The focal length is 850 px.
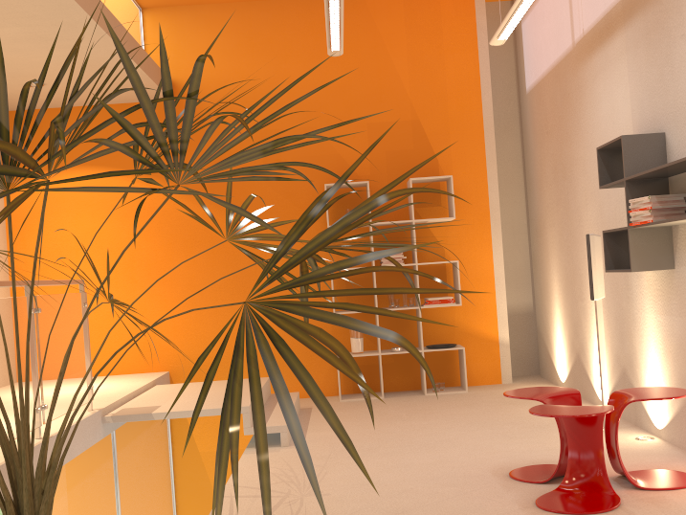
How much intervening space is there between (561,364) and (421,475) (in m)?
3.24

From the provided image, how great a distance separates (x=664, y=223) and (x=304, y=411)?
3.91 m

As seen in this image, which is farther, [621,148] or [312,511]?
[621,148]

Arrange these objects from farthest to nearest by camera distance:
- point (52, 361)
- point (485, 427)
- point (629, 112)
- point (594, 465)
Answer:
point (485, 427) → point (629, 112) → point (52, 361) → point (594, 465)

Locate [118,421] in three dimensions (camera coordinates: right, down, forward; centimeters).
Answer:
(-155, 113, 585)

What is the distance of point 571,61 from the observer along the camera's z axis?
21.8 ft

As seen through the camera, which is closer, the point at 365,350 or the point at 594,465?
the point at 594,465

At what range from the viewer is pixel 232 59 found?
8215 millimetres

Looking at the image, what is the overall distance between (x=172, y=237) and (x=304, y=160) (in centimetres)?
147

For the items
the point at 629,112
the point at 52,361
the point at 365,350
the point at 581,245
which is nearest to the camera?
the point at 52,361

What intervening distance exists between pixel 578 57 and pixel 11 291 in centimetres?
557

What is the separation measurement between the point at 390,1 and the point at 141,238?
3.32 m

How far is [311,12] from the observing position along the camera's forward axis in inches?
324

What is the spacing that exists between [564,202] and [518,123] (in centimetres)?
181

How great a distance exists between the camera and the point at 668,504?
3.85m

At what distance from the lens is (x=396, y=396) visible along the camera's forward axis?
25.6 feet

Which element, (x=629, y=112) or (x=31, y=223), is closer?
(x=629, y=112)

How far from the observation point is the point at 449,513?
398 centimetres

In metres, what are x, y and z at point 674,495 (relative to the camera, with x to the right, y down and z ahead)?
(1.58, 1.13, 4.00)

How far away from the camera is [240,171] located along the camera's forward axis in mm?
2620

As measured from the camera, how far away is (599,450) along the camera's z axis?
414 cm

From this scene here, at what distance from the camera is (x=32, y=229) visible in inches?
322

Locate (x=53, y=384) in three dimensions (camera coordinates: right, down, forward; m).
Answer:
(-1.72, 0.75, 5.04)
